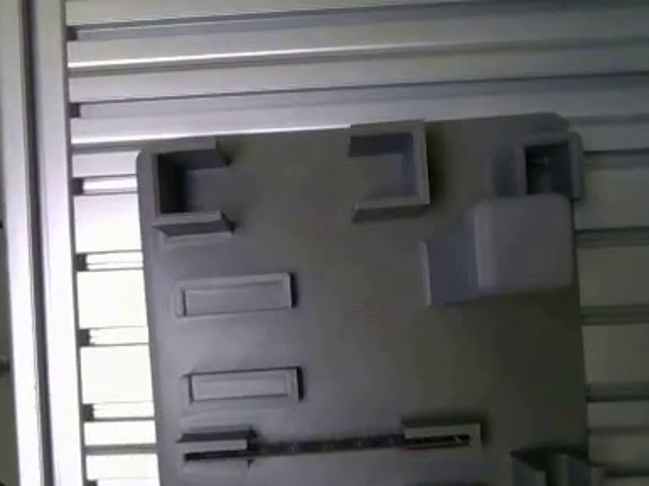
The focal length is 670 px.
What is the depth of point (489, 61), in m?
0.334
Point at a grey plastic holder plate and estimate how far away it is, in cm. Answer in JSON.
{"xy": [314, 383], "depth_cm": 33.6}
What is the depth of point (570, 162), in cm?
29.3
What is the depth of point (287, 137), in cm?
33.6
